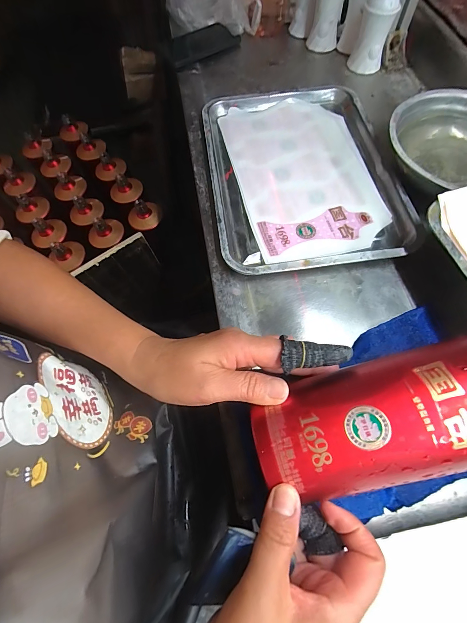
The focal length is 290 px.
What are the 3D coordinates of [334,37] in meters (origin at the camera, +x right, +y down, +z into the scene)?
(0.192, -0.522, 0.546)

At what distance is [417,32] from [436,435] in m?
0.765

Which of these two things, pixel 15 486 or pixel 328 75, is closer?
pixel 15 486

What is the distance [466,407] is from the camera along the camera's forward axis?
0.170 metres

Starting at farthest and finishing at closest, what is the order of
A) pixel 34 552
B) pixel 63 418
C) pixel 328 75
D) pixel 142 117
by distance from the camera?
1. pixel 142 117
2. pixel 328 75
3. pixel 63 418
4. pixel 34 552

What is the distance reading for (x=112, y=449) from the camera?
0.239 metres

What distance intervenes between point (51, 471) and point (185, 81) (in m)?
0.632

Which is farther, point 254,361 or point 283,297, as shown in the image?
point 283,297

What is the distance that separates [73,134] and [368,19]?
0.740m

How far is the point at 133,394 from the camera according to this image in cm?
33.7

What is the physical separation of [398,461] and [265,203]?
0.342 meters

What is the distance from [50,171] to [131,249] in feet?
1.424

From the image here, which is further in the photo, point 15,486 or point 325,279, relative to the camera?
point 325,279

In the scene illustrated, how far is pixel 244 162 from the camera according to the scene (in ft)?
1.423

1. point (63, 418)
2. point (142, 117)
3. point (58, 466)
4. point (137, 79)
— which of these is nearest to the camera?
point (58, 466)

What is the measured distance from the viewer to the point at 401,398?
0.592ft

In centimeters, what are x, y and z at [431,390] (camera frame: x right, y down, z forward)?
(12.3, 4.9, 17.8)

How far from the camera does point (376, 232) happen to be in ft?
1.243

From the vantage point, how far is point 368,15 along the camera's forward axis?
1.521 feet

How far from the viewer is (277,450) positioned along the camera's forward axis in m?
0.186

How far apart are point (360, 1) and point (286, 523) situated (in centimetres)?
77.2

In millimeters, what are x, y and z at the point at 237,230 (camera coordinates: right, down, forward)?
(6, -109, 387)

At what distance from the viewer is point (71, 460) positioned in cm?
20.1
